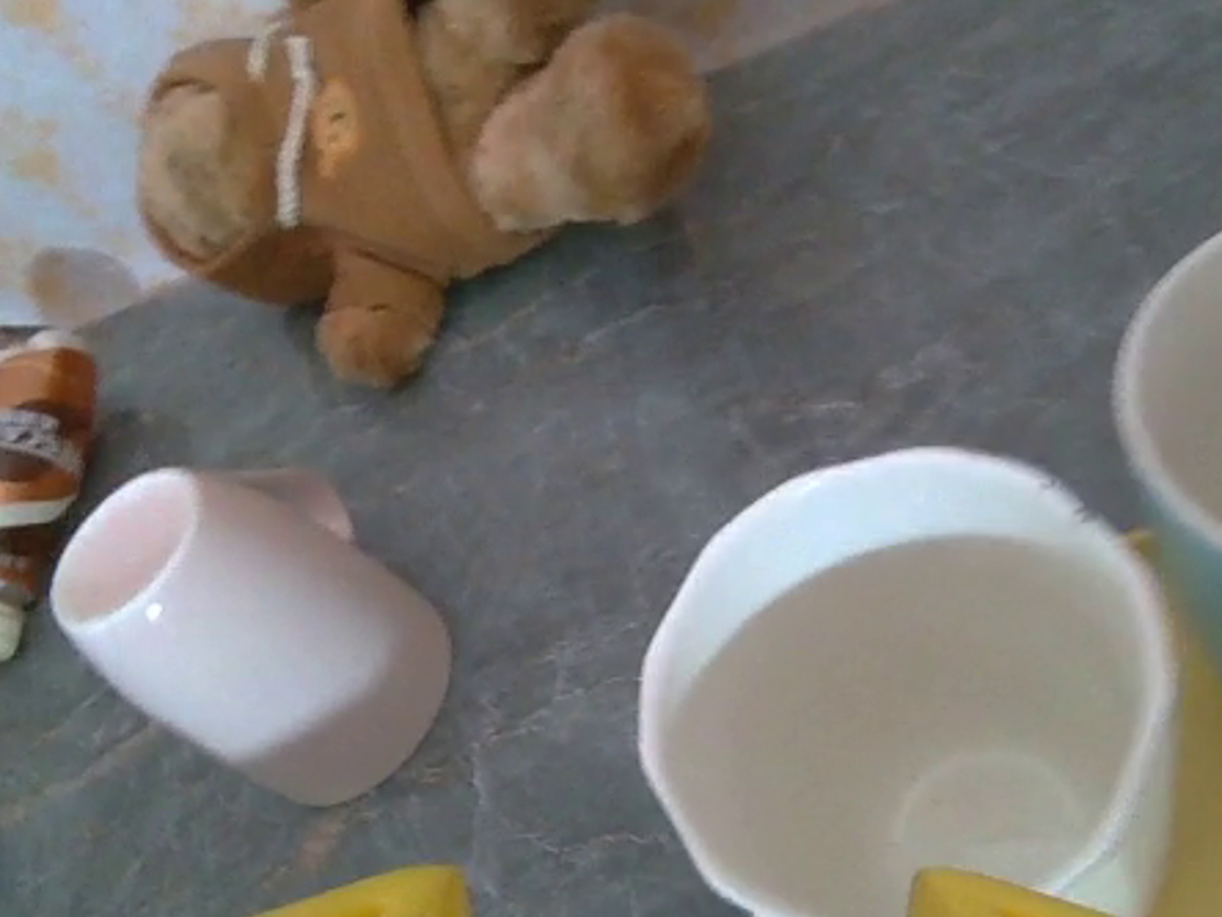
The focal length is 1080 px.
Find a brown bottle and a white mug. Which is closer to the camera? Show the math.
Brown bottle: at (26, 397), depth ≈ 50.3 cm
White mug: at (221, 598), depth ≈ 29.4 cm
Compare the depths: 29.4 < 50.3
Closer to the camera: white mug
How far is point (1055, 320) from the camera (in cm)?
33.8
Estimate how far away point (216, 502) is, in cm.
30.2
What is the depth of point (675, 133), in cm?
34.7
